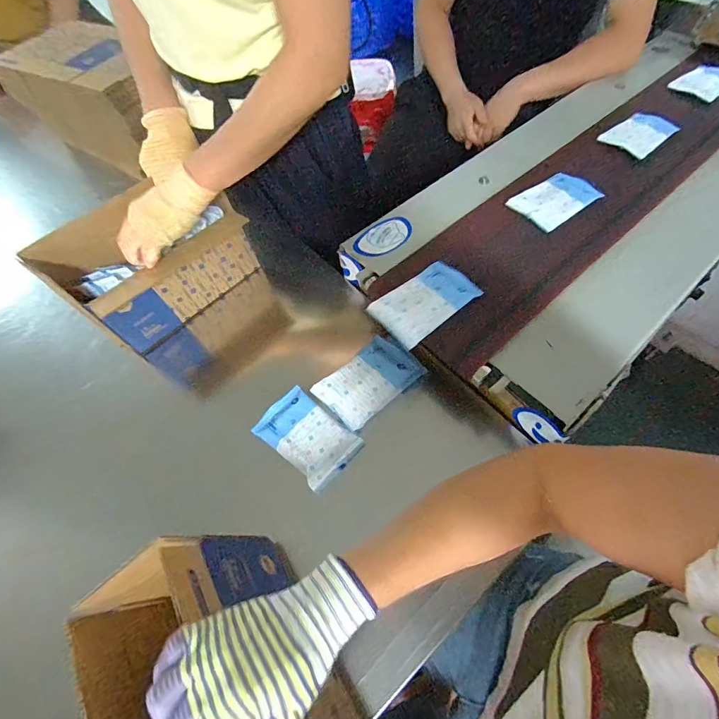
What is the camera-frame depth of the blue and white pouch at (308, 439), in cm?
53.4
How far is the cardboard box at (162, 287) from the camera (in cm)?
61.8
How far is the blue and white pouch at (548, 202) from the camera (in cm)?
63.0
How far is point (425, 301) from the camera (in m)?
0.527
